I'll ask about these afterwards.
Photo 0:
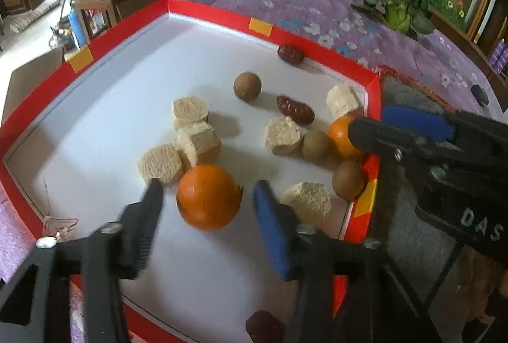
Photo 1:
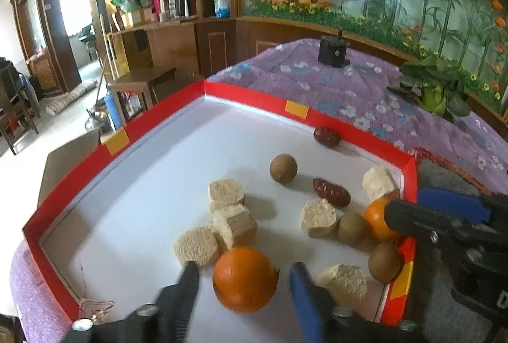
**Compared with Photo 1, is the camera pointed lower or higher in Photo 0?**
lower

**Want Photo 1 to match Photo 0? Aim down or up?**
down

